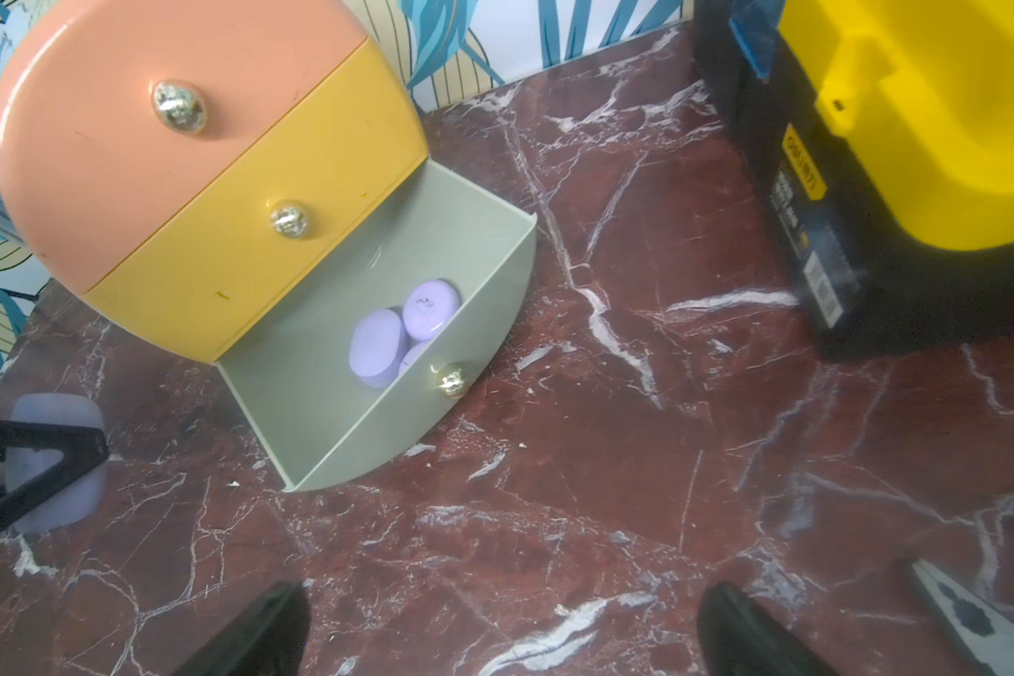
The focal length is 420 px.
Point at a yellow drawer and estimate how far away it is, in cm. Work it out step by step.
Pixel: (211, 271)
Endpoints: (140, 336), (406, 95)
Size in the image = sqrt((406 - 140)^2 + (336 - 95)^2) = 359 px
True size: about 22.4 cm
Distance = focal length * true size / size in the image = 420 * 22.4 / 359 = 26.2 cm
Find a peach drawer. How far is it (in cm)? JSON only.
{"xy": [84, 147], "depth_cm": 20.1}
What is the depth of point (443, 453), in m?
0.322
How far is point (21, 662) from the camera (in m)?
0.362
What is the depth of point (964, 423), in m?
0.233
